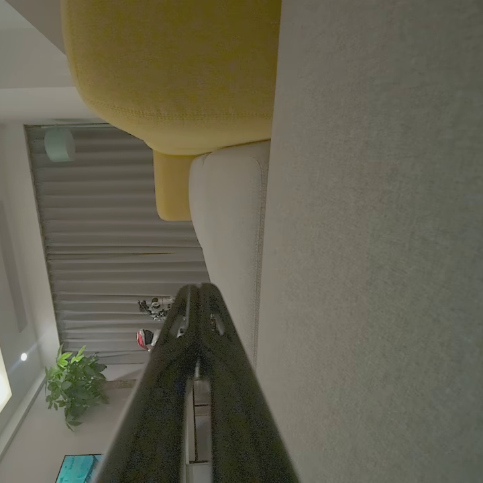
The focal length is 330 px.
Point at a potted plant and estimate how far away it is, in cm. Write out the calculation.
Pixel: (74, 385)
Endpoints: (48, 403), (99, 363)
Apparent span = sqrt((99 - 48)**2 + (403 - 363)**2) = 65 px
True span ~ 66.5 cm
Distance from the camera = focal length * true span / apparent span = 330 * 66.5 / 65 = 337.6 cm
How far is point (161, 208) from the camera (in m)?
3.048
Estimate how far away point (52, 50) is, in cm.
162.8
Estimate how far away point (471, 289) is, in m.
0.132
